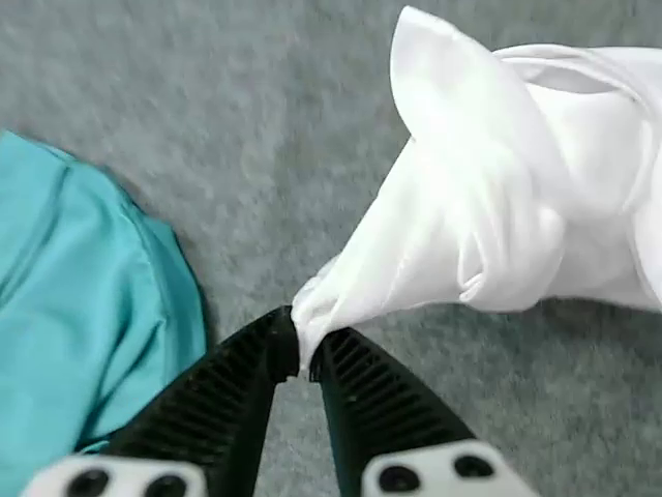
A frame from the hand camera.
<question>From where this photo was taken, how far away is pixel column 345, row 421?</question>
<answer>approx. 3.6 inches</answer>
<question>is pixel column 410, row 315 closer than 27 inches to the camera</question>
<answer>yes</answer>
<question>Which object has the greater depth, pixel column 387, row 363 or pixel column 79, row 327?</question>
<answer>pixel column 79, row 327</answer>
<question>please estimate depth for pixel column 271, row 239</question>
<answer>approx. 11.2 inches</answer>
